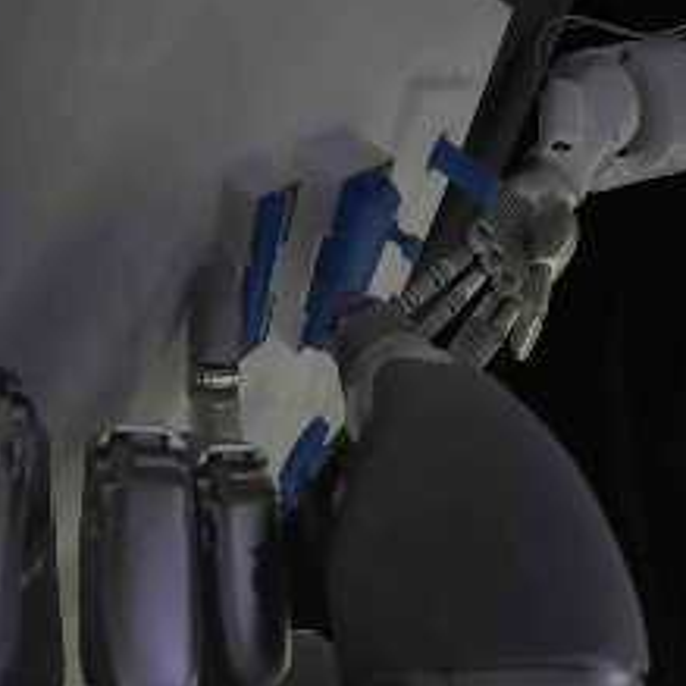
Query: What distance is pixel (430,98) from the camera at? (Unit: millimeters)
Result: It's roughly 239 mm from the lens.
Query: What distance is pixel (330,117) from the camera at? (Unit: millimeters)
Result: It's roughly 164 mm from the lens.
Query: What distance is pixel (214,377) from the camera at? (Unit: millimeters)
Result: It's roughly 125 mm from the lens.
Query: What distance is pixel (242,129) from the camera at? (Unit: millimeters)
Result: It's roughly 128 mm from the lens.
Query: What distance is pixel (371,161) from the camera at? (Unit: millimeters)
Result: It's roughly 164 mm from the lens.
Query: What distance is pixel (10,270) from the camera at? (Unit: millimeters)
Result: It's roughly 80 mm from the lens.
